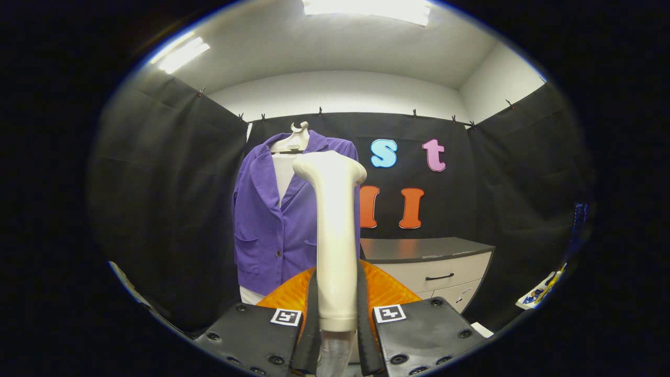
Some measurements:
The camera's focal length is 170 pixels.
**Say which is more distant from the camera: the point at (x=278, y=233) or the point at (x=404, y=192).**
point at (x=404, y=192)

**Is it the case that the point at (x=451, y=257) is closer to the camera than the point at (x=366, y=271)? (Y/N)**
N

**Does the point at (x=285, y=157) lie beyond 10in of the camera? (Y/N)**
Y

